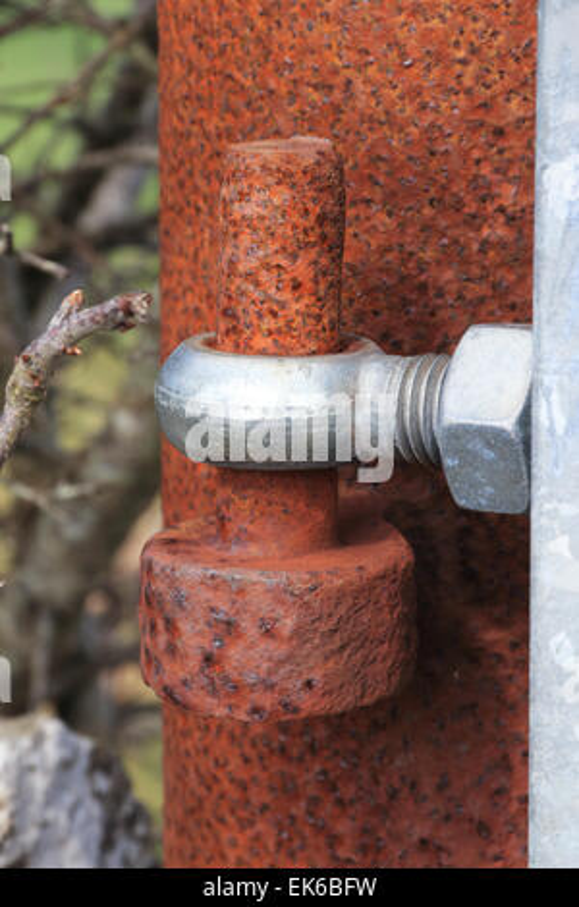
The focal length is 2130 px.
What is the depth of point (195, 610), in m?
0.383
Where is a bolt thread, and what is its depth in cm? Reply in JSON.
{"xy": [419, 410], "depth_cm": 37.6}
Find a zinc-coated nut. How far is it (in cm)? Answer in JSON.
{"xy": [489, 419], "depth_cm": 35.8}
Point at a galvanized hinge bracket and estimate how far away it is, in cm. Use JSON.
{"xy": [361, 410], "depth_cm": 37.4}
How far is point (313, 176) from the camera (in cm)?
37.5
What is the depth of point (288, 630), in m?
0.377
